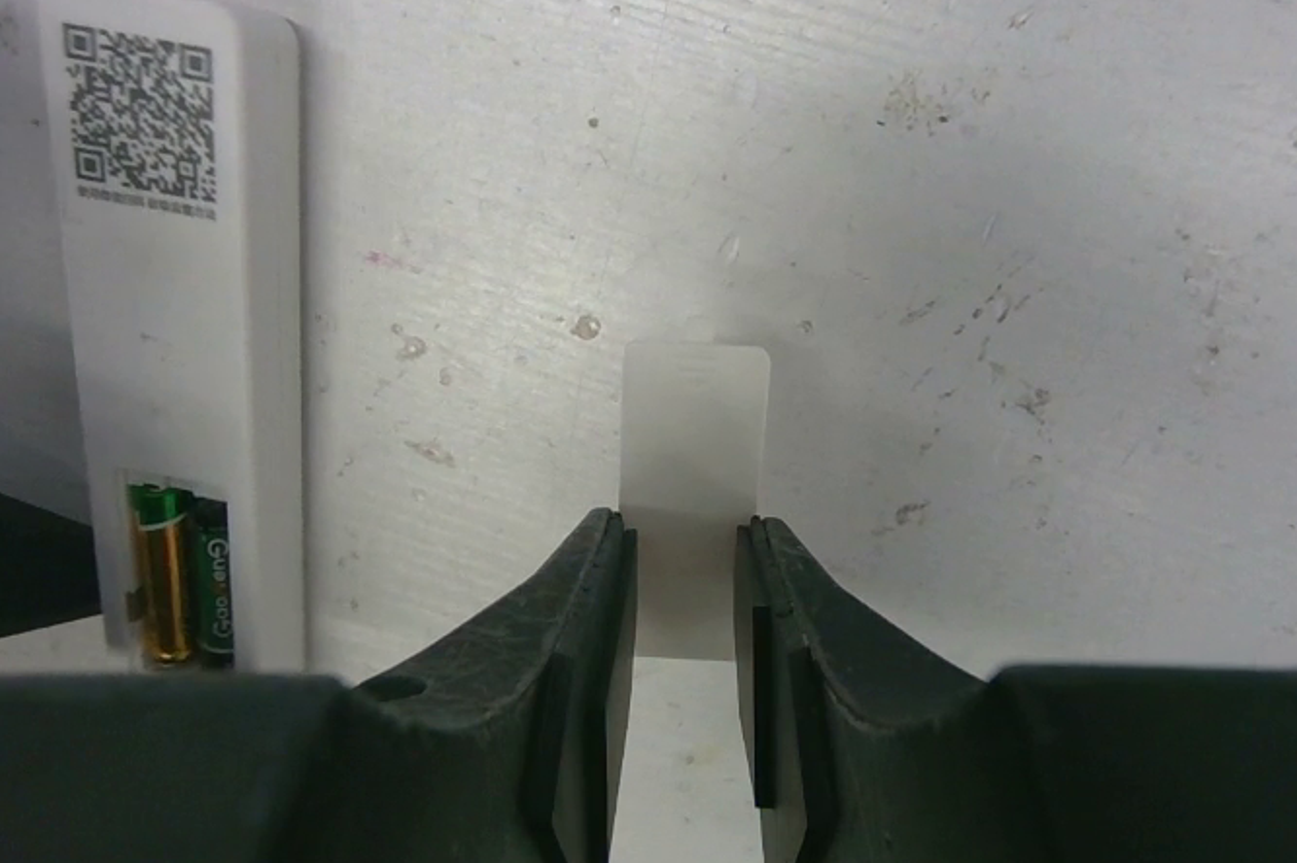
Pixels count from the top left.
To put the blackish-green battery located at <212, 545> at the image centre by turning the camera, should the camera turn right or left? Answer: left
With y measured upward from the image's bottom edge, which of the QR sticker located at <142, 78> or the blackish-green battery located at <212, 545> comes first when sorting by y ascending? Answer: the blackish-green battery
